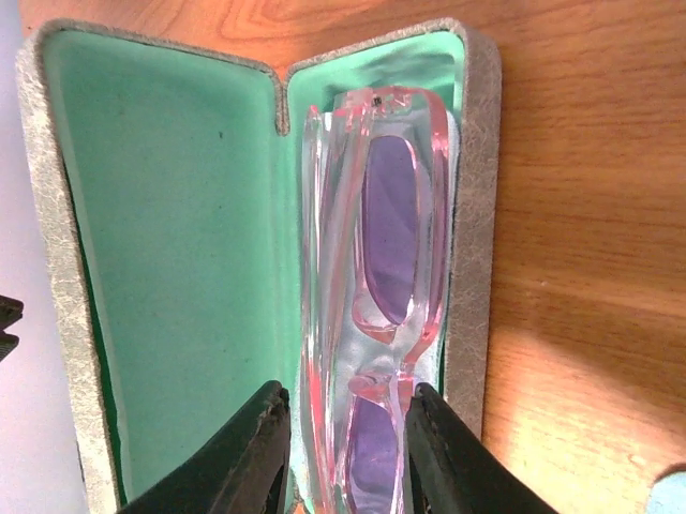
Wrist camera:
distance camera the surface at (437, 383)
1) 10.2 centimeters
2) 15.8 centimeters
1) 10.2 centimeters
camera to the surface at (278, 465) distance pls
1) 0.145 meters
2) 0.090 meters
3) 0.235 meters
2) 0.090 meters
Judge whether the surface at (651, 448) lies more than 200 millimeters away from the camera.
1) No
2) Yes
1) No
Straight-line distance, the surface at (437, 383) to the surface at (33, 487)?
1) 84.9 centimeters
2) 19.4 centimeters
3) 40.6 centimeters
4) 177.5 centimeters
1) 84.9 centimeters
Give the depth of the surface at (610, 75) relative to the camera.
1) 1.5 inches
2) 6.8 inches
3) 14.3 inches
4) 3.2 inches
4) 3.2 inches
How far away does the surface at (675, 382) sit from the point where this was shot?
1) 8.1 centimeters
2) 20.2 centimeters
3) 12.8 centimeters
1) 8.1 centimeters
